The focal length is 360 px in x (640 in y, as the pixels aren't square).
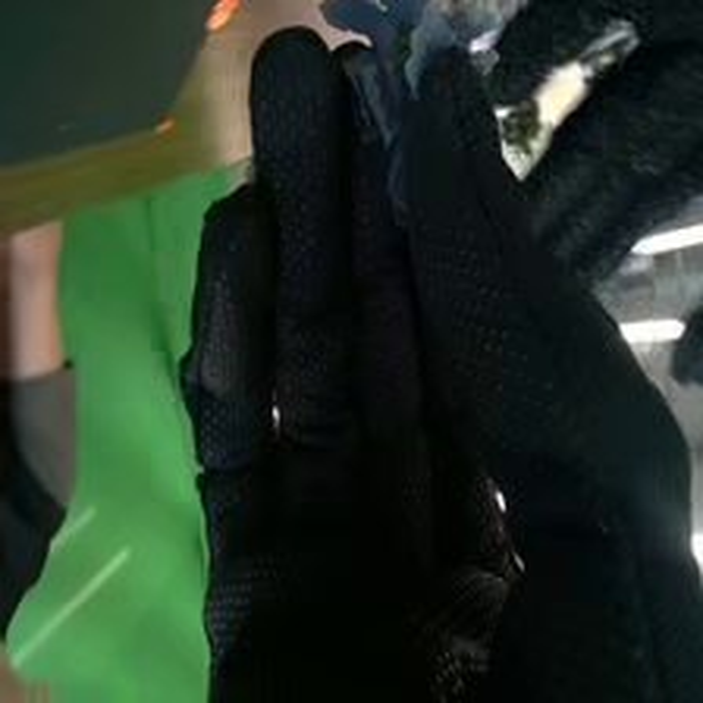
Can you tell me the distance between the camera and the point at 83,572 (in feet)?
3.348

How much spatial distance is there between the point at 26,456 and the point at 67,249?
1.767ft

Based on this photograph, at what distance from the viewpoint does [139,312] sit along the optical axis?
1154 millimetres

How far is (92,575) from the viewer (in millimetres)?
1035

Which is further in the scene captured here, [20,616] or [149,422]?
[149,422]

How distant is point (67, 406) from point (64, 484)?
0.090 meters

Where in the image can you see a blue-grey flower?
(384,23)

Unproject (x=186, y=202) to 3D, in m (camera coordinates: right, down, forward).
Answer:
(-0.608, -0.299, 1.276)

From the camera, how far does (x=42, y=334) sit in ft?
2.129

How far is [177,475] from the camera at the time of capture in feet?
4.014

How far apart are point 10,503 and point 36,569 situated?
11.0cm

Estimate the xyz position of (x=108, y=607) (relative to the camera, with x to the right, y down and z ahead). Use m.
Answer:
(-0.745, 0.438, 1.060)

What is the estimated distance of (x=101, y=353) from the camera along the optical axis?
3.519 ft

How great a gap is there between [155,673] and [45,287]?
83.0cm

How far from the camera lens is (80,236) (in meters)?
1.050

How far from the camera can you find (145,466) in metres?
1.150
